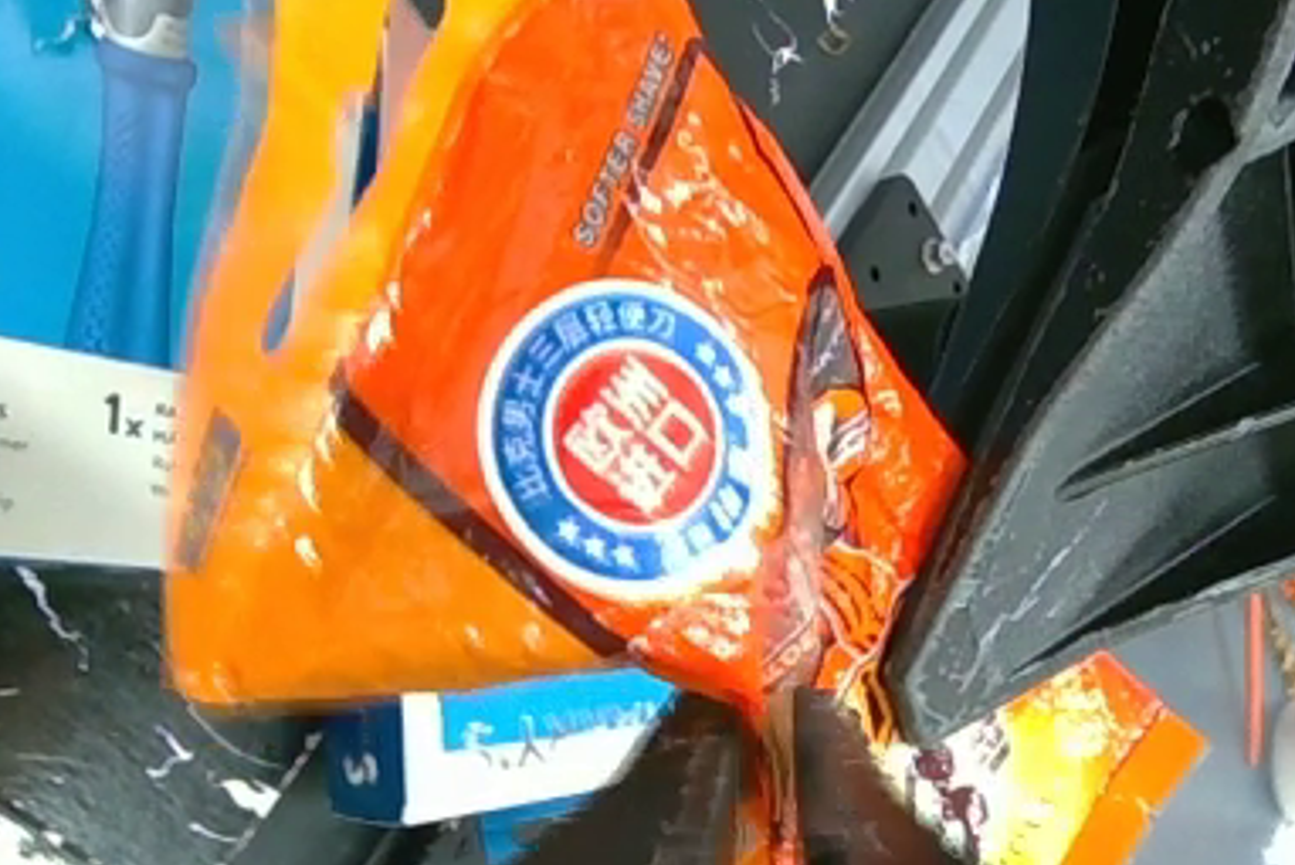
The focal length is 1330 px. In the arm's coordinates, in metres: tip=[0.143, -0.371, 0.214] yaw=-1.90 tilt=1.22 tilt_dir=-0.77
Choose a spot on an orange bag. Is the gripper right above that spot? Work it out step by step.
Orange bag: pixel (554, 405)
Going straight down, the gripper lands at: (50, 708)
Gap right in the image ~ -0.052 m (as if seen from straight overhead; perspective puts the point's pixel right of the landing spot)
Gap up in the image ~ 0.021 m
Image right, in the arm's axes = (cos(yaw), sin(yaw)) = (cos(-1.90), sin(-1.90)) = (-0.323, -0.946)
Image up, in the arm's axes = (-sin(yaw), cos(yaw)) = (0.946, -0.323)
Move = gap right * image right + gap up * image up = -0.052 * (-0.323, -0.946) + 0.021 * (0.946, -0.323) = (0.037, 0.042) m
Goal = tip + move = (0.143, -0.371) + (0.037, 0.042) = (0.180, -0.329) m
Distance to move = sqrt(0.037**2 + 0.042**2) = 0.056 m
Lined up (within 0.02 m)? 0.056 >= 0.02, so no
